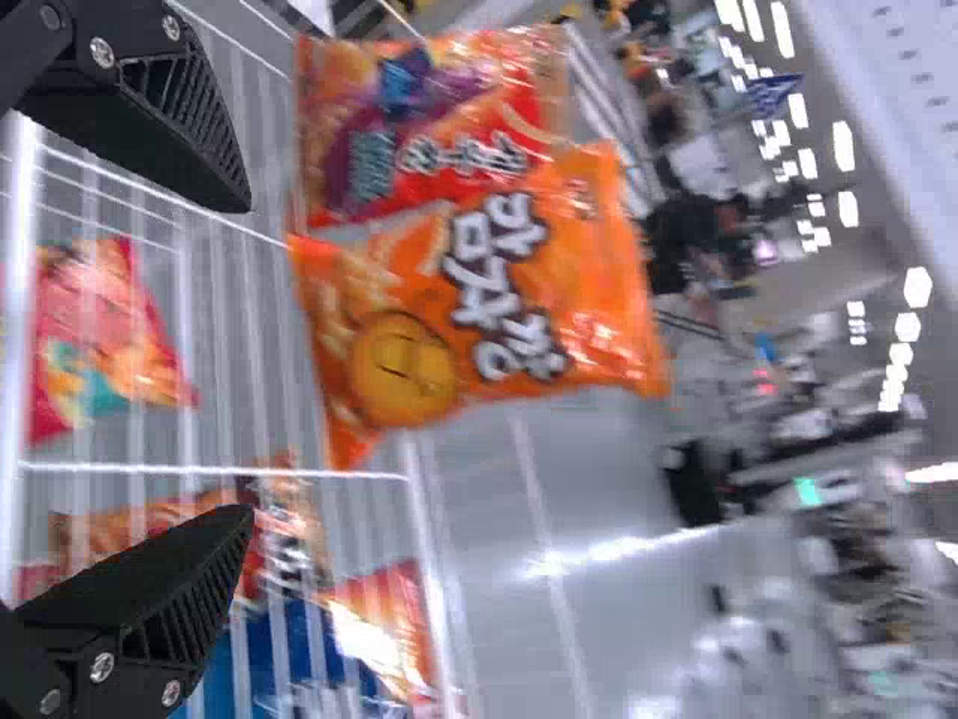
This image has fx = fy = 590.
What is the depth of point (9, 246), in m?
0.258
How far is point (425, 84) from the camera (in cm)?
42.7
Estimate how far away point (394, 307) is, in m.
0.362
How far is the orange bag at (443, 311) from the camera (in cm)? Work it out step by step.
Physical size ~ 21.2 cm
Edges: (311, 342), (641, 267)
Size in pixels = sqrt((641 - 311)**2 + (342 - 267)**2) = 338 px
Depth = focal length * physical size / size in pixels = 590 * 21.2 / 338 = 37.0 cm
